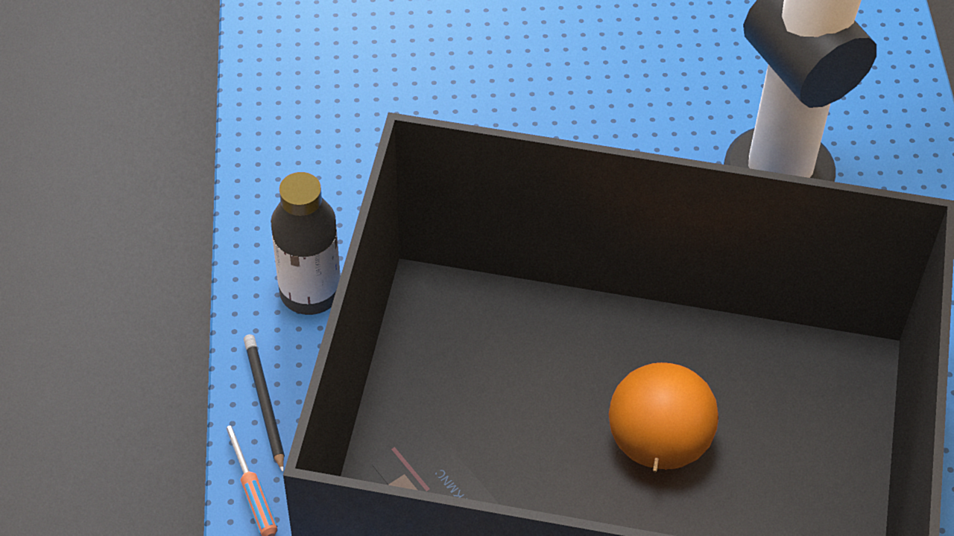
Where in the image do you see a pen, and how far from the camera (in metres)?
(264,400), 1.373 metres

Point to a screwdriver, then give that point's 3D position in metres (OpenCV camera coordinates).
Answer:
[254,493], at (-0.157, 0.159, 1.323)

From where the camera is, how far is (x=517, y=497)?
4.379ft

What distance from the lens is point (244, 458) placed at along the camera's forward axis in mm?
1345

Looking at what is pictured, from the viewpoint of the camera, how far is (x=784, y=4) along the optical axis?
1335 millimetres

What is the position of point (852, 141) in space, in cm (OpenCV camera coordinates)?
(30.8, -10.4, 153.7)

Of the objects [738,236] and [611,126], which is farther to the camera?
[611,126]

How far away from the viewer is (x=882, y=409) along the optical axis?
54.43 inches

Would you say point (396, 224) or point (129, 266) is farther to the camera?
point (129, 266)

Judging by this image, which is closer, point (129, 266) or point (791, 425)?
point (791, 425)

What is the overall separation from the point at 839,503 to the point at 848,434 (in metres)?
0.059

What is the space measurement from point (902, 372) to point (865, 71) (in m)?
0.222

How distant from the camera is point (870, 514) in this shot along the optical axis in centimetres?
133.1

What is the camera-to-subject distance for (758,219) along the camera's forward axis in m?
1.334

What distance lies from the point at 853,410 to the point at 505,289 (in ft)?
0.908

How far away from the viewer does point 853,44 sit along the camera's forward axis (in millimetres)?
1323

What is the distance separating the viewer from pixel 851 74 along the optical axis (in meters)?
1.352

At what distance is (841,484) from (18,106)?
1408 millimetres

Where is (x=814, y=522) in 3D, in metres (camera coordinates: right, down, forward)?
(0.239, 0.180, 1.327)
